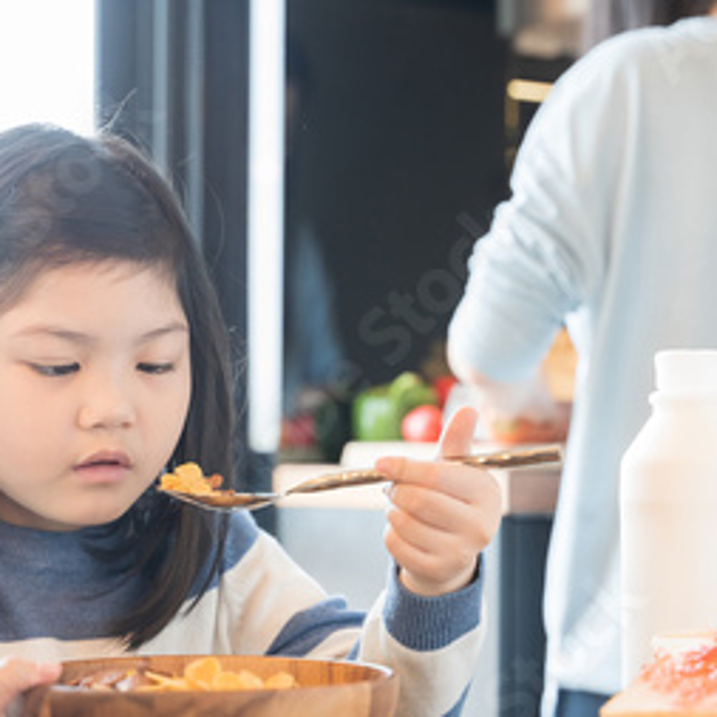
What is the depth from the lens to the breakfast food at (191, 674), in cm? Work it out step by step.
Opposite edges: (77, 679), (295, 679)
Actual size across the line of sight ~ 10.6 cm
Size in pixels = 295 - 77 = 218 px
Focal length ~ 1610 px
Distance = focal length * actual size / size in pixels = 1610 * 10.6 / 218 = 78.3 cm
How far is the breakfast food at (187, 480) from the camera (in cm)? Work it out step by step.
Opposite edges: (159, 478), (223, 483)
Actual size across the line of sight ~ 4.3 cm
Size in pixels = sqrt((223 - 159)**2 + (483 - 478)**2) = 64 px
Distance = focal length * actual size / size in pixels = 1610 * 4.3 / 64 = 108.2 cm
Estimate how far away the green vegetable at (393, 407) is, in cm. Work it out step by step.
Opposite edges: (352, 433), (436, 395)
Actual size across the line of sight ~ 15.8 cm
Size in pixels = sqrt((436 - 352)**2 + (433 - 395)**2) = 92 px
Distance = focal length * actual size / size in pixels = 1610 * 15.8 / 92 = 276.5 cm
